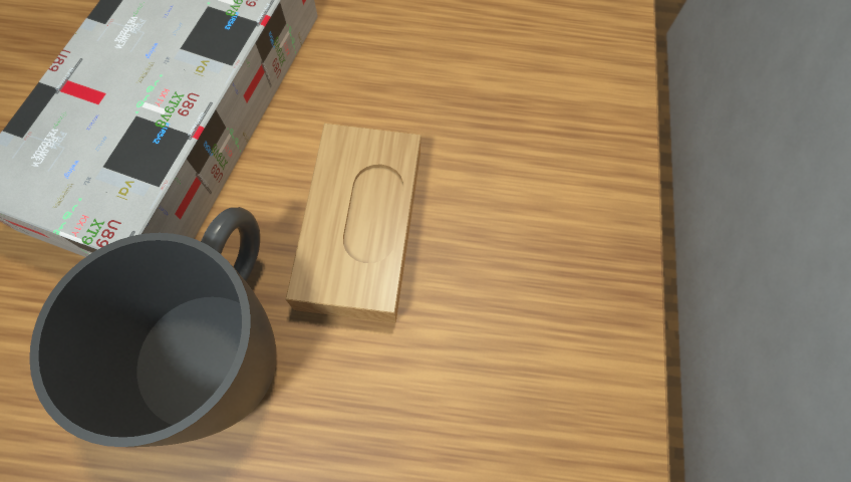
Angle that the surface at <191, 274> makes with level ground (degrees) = 85
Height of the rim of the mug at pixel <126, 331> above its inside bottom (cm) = 7
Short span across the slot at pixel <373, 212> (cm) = 3
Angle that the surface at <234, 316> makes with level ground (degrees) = 0
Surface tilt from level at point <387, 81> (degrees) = 0
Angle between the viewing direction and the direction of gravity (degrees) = 21
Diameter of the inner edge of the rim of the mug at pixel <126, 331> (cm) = 8
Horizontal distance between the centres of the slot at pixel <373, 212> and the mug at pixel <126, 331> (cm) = 11
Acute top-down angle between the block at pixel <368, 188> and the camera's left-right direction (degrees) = 83
